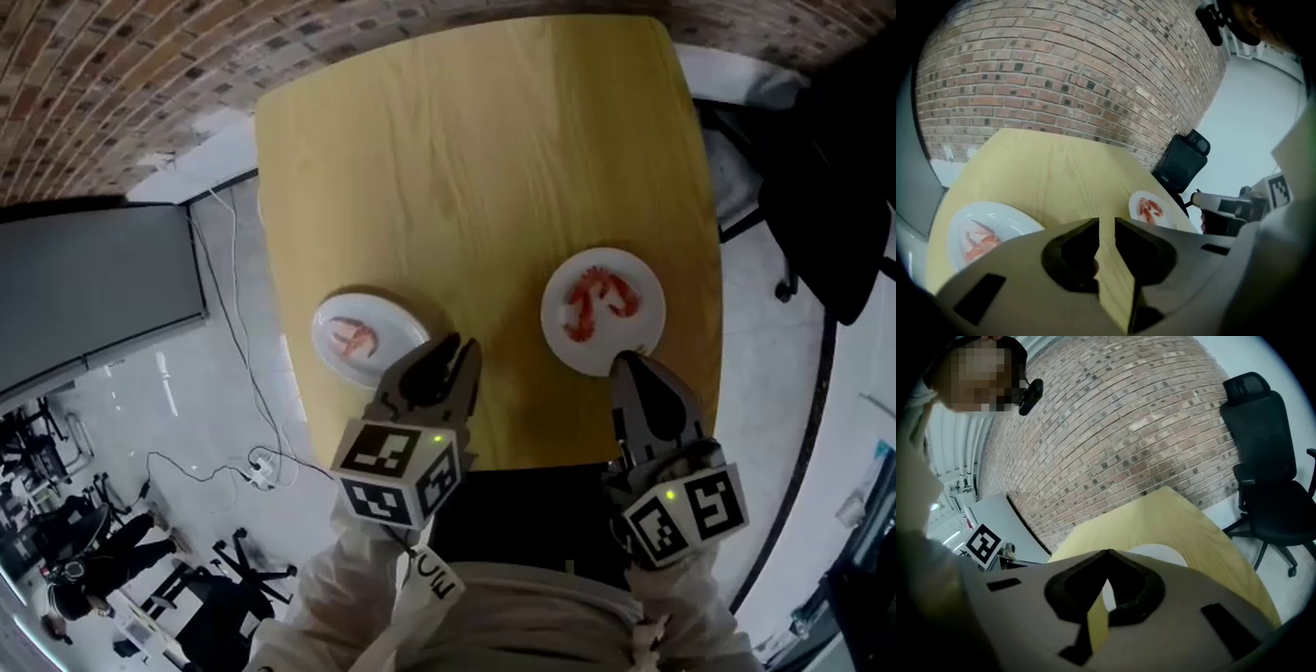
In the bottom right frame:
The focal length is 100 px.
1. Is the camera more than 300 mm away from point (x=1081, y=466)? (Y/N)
Y.
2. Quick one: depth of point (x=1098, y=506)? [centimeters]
~78.4 cm.
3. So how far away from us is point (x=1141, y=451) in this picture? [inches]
~22.1 in.
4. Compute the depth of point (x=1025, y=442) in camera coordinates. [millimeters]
~698 mm.
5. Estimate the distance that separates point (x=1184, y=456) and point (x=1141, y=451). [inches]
~11.0 in.
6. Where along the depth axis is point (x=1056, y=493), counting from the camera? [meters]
~0.831 m.
